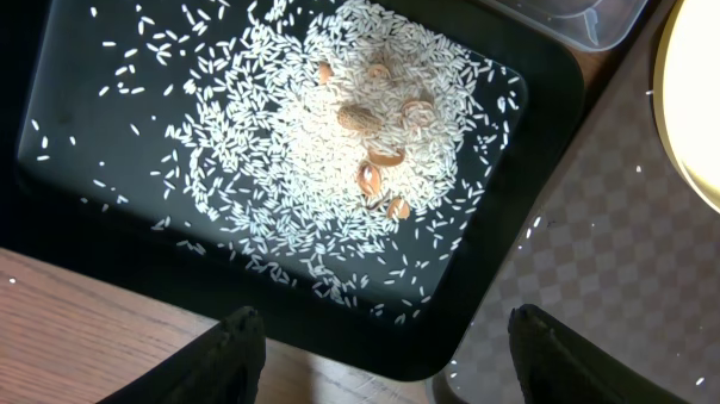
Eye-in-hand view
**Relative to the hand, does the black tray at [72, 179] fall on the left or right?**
Left.

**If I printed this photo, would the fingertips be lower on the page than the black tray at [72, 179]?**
Yes.

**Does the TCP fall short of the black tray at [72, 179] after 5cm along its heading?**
Yes.

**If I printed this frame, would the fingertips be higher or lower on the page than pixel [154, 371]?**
Higher.

